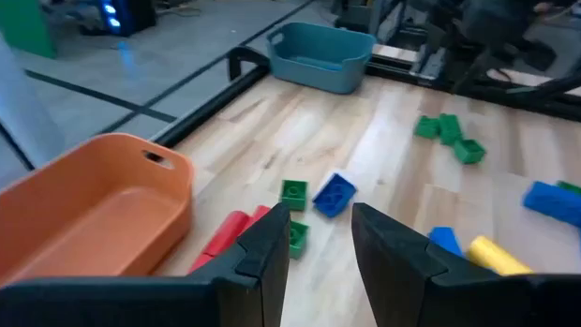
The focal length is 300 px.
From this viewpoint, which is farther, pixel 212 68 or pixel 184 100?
pixel 212 68

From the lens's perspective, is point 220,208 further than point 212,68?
No

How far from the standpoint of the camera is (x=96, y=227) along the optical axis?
344 millimetres

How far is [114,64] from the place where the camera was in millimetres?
2746

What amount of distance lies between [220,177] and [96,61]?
3.060 m

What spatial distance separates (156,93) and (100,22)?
1680 millimetres

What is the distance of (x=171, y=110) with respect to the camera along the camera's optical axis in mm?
2195

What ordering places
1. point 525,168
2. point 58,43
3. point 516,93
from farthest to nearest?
point 58,43 → point 516,93 → point 525,168

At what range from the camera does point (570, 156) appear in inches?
18.88

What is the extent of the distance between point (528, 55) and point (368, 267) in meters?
0.429

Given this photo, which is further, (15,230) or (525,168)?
(525,168)

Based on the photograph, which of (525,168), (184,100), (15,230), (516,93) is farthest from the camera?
(184,100)

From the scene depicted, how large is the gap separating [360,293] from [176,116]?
2073mm

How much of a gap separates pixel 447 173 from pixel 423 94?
0.244 meters

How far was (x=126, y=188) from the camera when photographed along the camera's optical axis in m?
0.387

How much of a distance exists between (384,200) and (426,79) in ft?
1.207

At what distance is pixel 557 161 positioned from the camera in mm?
468

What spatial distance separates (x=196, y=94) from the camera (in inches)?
93.73

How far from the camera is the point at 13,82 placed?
1051 millimetres

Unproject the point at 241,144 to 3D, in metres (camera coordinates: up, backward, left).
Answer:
(0.029, -0.477, 0.077)

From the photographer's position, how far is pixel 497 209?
389mm

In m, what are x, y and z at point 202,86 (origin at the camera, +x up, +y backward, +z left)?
(0.626, -2.481, 0.715)

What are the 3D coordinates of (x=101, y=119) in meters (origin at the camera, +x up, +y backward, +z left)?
(0.301, -2.068, 1.291)
